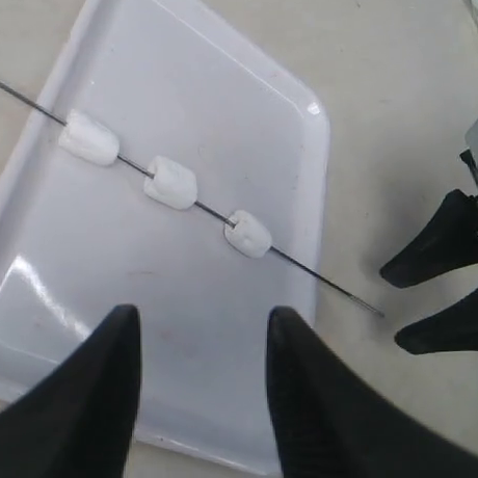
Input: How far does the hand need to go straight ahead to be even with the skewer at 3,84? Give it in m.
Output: About 0.146 meters.
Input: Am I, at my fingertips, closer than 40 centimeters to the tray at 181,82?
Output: yes
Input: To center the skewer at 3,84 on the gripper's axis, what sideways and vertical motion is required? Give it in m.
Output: Move the gripper 0.095 meters left and 0.040 meters up.
